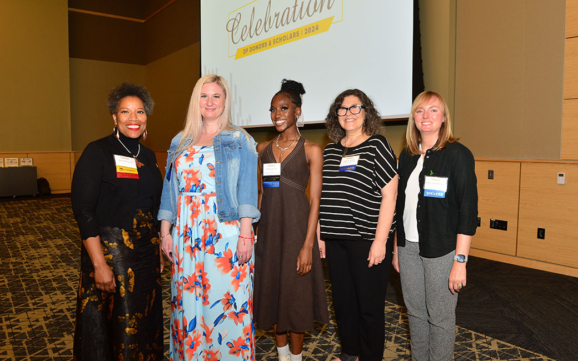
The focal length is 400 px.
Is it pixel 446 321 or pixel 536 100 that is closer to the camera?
pixel 446 321

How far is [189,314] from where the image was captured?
1.77 m

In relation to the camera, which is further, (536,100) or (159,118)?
(159,118)

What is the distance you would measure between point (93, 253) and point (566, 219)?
3973mm

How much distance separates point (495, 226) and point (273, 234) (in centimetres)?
318

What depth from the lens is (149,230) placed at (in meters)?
1.85

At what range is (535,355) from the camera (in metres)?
2.29

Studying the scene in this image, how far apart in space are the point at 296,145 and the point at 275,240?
0.49 m

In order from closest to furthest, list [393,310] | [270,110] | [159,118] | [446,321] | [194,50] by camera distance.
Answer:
[446,321] < [270,110] < [393,310] < [194,50] < [159,118]

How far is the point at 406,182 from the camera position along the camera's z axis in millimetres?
1884

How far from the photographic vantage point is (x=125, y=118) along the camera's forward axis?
182cm

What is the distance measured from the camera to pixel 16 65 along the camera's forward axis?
946 cm

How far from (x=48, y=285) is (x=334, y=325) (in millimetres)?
2553

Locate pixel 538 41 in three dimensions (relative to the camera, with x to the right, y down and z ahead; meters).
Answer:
(2.38, -1.33, 3.81)

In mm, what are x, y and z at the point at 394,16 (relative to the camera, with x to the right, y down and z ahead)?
(1131, -1754, 4270)

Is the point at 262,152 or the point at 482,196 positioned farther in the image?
the point at 482,196

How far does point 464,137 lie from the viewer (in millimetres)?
4426

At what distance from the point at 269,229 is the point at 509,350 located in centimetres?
161

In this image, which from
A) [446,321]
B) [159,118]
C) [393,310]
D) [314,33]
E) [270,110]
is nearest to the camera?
[446,321]

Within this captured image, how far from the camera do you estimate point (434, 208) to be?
174 centimetres

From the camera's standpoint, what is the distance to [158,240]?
1.93 m

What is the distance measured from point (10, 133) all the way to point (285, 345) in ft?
33.1

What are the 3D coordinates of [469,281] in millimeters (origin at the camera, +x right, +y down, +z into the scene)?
(1662, 930, 3684)
